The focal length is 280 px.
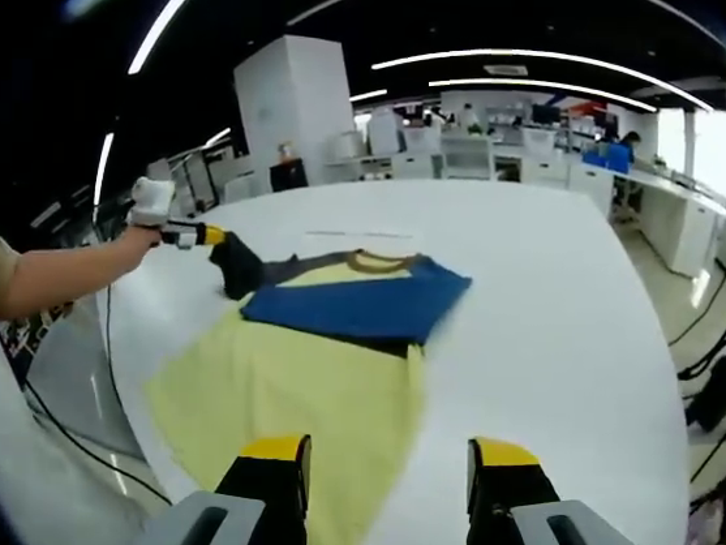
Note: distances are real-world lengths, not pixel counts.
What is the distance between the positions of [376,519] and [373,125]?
289.1 cm

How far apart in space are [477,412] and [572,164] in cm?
228.0

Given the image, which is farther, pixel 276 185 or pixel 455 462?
pixel 276 185

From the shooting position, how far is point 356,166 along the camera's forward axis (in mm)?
3293

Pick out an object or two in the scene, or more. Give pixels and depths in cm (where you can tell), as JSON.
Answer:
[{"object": "table", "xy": [562, 327], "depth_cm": 23.4}, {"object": "cable", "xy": [65, 427]}, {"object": "dark sleeve", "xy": [243, 265], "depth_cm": 45.5}]

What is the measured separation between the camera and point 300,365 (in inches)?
10.84

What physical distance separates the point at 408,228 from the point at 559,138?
19.356 feet

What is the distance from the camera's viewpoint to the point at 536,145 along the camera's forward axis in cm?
170.8

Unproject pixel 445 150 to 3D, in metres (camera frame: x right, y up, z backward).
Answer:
(0.690, 1.080, -2.175)

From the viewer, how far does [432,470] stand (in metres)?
0.16

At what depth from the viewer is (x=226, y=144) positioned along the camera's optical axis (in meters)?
4.61

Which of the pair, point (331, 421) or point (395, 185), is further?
point (395, 185)

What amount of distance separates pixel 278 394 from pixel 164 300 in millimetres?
499

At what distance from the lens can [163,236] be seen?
363 mm

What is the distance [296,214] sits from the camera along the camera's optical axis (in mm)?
906

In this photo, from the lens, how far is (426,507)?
131 millimetres

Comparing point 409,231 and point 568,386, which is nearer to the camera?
point 568,386

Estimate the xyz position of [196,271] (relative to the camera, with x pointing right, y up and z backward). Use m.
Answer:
(-0.450, 0.015, -0.652)
